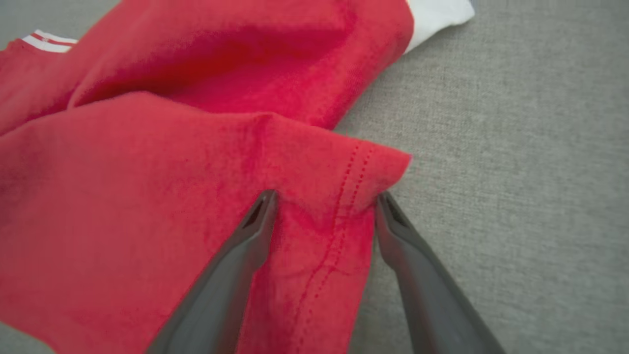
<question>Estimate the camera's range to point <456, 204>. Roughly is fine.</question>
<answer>approximately 4 inches</answer>
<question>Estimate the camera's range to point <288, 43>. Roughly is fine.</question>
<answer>approximately 4 inches</answer>
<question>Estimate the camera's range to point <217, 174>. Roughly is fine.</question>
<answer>approximately 4 inches</answer>
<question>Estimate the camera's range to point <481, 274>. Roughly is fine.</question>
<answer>approximately 3 inches</answer>
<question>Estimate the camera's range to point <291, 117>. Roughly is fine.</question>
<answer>approximately 4 inches</answer>
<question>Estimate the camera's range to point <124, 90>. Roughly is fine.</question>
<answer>approximately 4 inches</answer>
